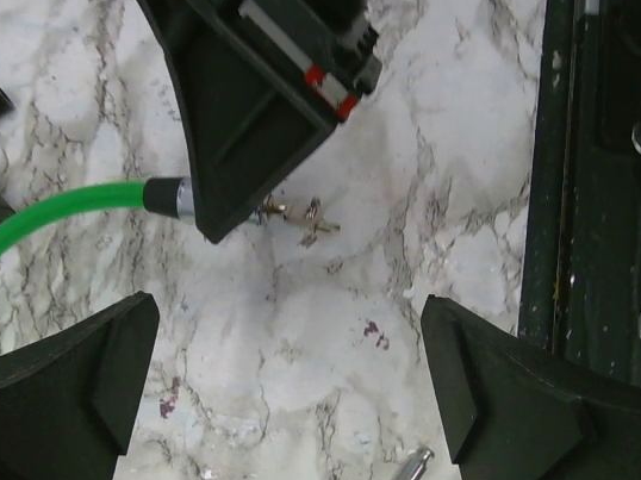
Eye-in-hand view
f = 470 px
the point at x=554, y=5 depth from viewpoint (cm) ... 35.9
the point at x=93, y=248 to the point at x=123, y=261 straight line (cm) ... 2.2
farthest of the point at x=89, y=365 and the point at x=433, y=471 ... point at x=433, y=471
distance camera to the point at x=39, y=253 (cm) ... 30.2
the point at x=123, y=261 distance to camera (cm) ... 30.2
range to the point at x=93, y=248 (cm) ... 30.4
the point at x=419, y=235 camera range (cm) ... 31.3
